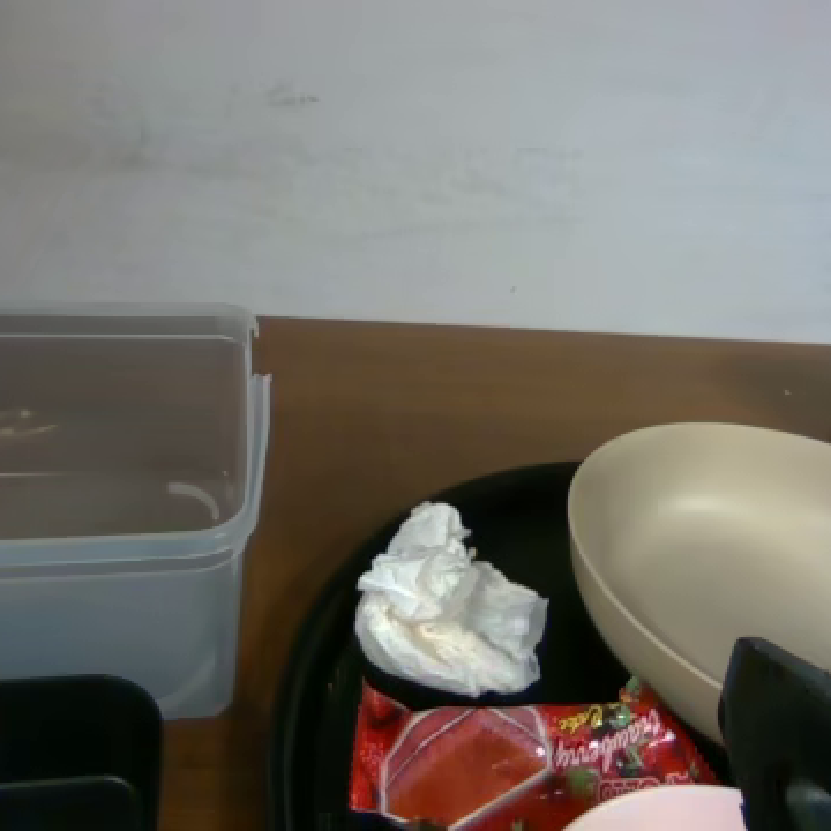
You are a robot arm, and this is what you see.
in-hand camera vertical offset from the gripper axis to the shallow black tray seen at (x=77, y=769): Down: 150 mm
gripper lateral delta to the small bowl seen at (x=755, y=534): Right: 203 mm
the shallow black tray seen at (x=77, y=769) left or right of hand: Left
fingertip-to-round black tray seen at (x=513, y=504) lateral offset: Right: 78 mm
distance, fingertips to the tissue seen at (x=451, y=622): 211 mm
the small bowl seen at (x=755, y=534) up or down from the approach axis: Down
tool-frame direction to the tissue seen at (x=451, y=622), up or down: Down
